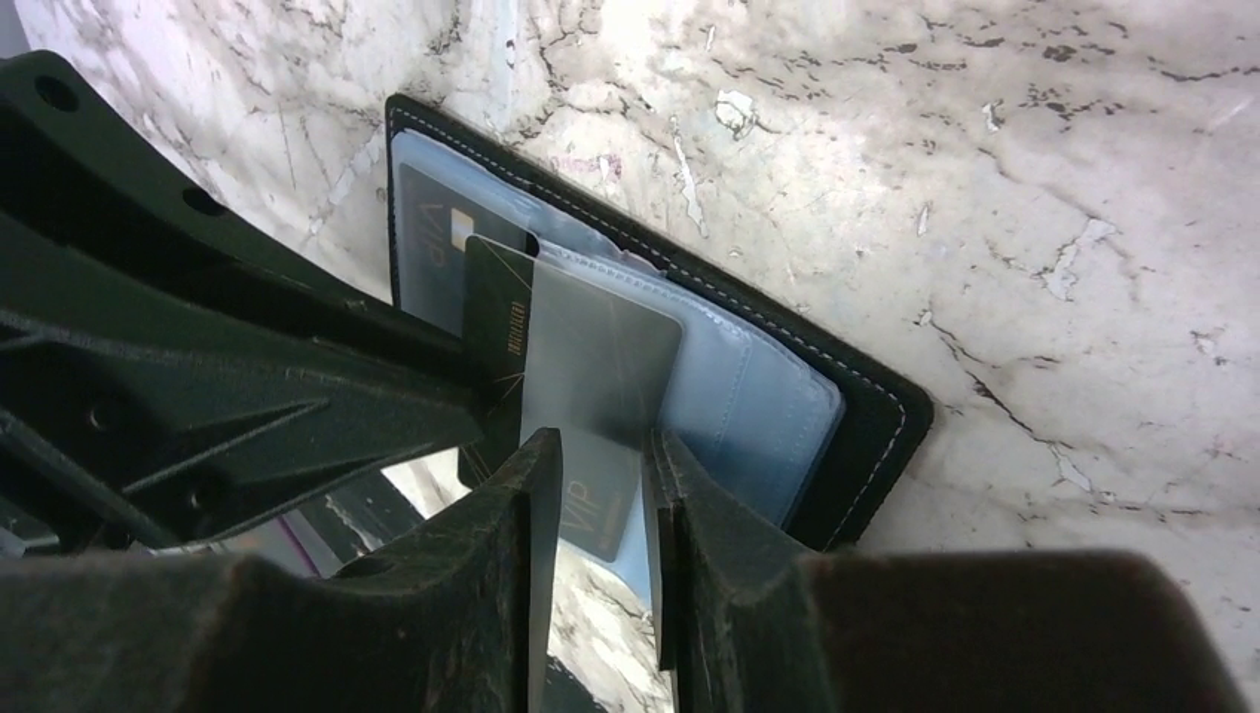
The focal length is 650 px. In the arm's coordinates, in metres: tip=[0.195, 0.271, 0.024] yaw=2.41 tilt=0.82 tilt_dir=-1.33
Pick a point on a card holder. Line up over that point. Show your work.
Card holder: pixel (886, 424)
Going straight down, the gripper lands at: (624, 428)
Error right in the image ≈ 0.058 m
Error up in the image ≈ 0.022 m
Image right, in the arm's axes = (cos(yaw), sin(yaw)) = (cos(2.41), sin(2.41)) = (-0.744, 0.668)
Image up, in the arm's axes = (-sin(yaw), cos(yaw)) = (-0.668, -0.744)
Move = error right × image right + error up × image up = 0.058 × (-0.744, 0.668) + 0.022 × (-0.668, -0.744) = (-0.058, 0.022) m
New position = tip + move = (0.195, 0.271) + (-0.058, 0.022) = (0.137, 0.293) m
Distance to move = √((-0.058)² + 0.022²) = 0.062 m
Already lined up (within 0.02 m)? 0.062 ≥ 0.02, so no
